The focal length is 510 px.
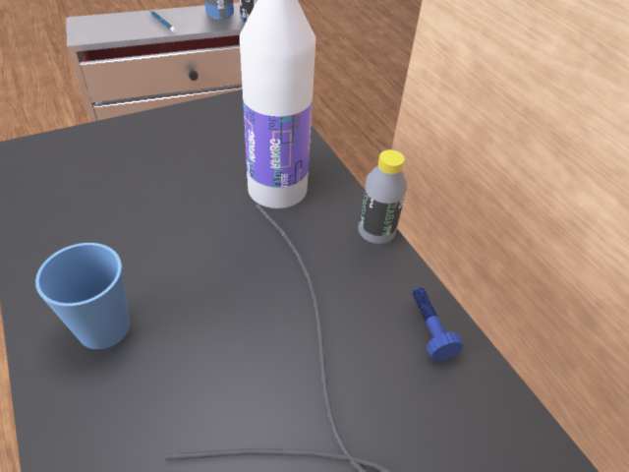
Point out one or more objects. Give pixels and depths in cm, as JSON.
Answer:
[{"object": "bolt", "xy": [441, 339], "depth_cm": 55.5}, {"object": "bottle", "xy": [383, 199], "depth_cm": 63.5}, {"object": "cup", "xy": [84, 282], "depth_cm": 56.3}]

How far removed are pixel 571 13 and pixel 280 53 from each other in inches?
17.88

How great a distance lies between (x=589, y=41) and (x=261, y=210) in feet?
1.703

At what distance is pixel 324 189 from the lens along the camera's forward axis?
76.4cm

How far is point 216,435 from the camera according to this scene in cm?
50.7

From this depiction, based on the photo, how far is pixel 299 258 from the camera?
2.174ft

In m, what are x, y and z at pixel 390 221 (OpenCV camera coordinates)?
(0.100, -0.019, 0.666)

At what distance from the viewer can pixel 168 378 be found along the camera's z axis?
54.5cm

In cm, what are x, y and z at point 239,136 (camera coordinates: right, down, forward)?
(-12.4, -16.5, 84.2)

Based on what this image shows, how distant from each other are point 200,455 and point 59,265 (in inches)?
9.54

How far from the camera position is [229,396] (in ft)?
1.754

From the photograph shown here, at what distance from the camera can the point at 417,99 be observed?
3.658ft

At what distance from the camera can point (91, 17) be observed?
143.6cm

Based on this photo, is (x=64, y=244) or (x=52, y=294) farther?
(x=64, y=244)

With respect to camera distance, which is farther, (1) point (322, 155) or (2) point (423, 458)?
(1) point (322, 155)

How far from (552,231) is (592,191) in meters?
0.115

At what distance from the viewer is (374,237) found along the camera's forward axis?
68.7 centimetres

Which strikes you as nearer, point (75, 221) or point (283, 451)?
point (283, 451)
